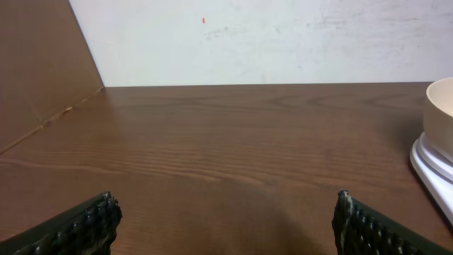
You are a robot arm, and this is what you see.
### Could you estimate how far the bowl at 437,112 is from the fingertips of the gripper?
28.1cm

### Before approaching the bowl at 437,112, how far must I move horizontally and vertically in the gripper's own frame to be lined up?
23.0cm right; 2.2cm down

